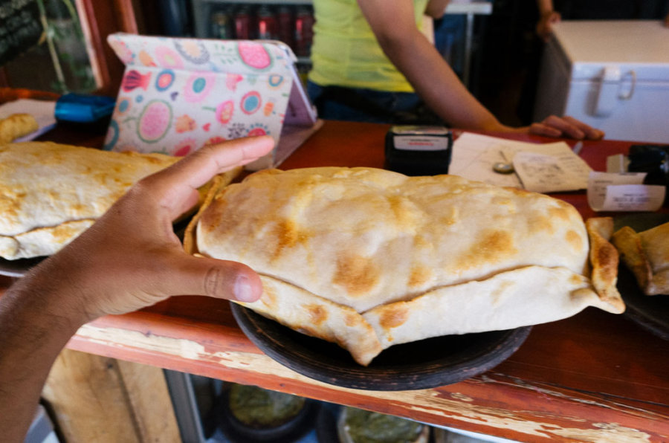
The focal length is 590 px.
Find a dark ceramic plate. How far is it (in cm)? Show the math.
Pixel: (389, 361)
Endpoints: (244, 332), (505, 359)
Size in pixels = √((505 - 244)² + (359 - 332)²) = 262 px
Physical size ≈ 17.0 cm
Depth = focal length × physical size / size in pixels = 590 × 17.0 / 262 = 38.3 cm
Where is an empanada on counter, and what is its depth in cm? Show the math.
Pixel: (404, 253)
Endpoints: (184, 238), (615, 271)
Size in pixels = √((615 - 184)² + (271 - 238)²) = 432 px
Physical size ≈ 29.1 cm
Depth = focal length × physical size / size in pixels = 590 × 29.1 / 432 = 39.7 cm
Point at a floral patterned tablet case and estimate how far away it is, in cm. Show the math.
Pixel: (206, 94)
Endpoints: (118, 93), (307, 97)
Size in pixels = √((307 - 118)² + (97 - 93)²) = 189 px
Physical size ≈ 21.3 cm
Depth = focal length × physical size / size in pixels = 590 × 21.3 / 189 = 66.5 cm
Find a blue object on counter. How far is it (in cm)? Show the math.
Pixel: (83, 108)
Endpoints: (56, 109), (115, 105)
Size in pixels = √((115 - 56)² + (109 - 105)²) = 59 px
Physical size ≈ 7.5 cm
Depth = focal length × physical size / size in pixels = 590 × 7.5 / 59 = 75.0 cm
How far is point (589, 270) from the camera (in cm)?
40.4
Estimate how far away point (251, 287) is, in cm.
37.6
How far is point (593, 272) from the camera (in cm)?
39.9
